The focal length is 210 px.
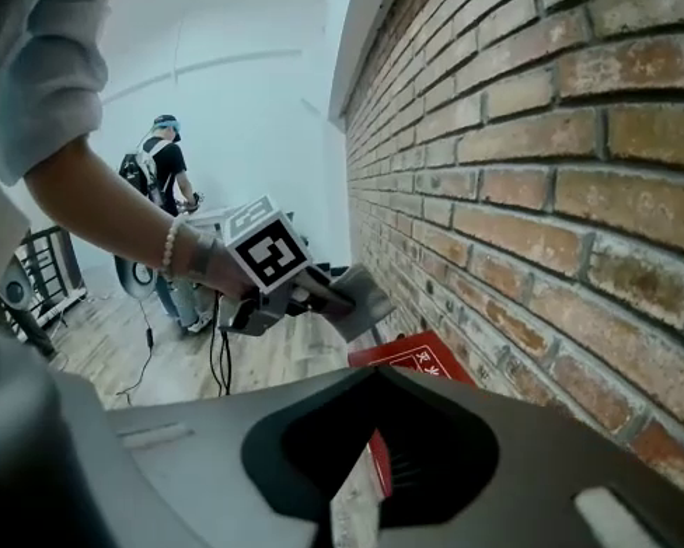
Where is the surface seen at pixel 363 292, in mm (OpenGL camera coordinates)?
(33, -28, -321)

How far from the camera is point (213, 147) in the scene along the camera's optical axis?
65.44 inches

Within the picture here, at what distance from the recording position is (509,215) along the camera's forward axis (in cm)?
21.4

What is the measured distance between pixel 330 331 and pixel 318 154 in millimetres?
1447

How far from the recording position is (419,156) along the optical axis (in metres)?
0.438

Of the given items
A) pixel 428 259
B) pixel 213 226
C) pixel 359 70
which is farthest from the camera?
pixel 213 226

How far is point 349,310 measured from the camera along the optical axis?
318 millimetres

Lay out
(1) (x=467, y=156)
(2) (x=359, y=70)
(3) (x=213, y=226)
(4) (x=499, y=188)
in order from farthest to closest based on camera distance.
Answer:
(3) (x=213, y=226) → (2) (x=359, y=70) → (1) (x=467, y=156) → (4) (x=499, y=188)

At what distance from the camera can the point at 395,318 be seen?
787 mm

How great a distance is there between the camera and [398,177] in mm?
584

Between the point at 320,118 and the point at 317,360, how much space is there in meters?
1.867

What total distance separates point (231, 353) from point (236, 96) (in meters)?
2.080

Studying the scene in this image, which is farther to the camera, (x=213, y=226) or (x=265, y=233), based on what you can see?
(x=213, y=226)

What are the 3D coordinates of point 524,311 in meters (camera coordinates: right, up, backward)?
(0.229, -0.051, -0.206)

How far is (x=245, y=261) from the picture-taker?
206 mm

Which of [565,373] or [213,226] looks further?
[213,226]

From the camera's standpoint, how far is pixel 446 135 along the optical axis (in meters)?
0.323

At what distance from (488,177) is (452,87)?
0.197 meters

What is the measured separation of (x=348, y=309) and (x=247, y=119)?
6.837 ft

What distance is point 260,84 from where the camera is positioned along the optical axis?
147.8 cm

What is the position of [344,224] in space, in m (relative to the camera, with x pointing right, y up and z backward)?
(0.013, 0.451, -1.926)

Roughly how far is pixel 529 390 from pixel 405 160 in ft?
1.910

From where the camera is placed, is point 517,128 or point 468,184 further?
point 468,184
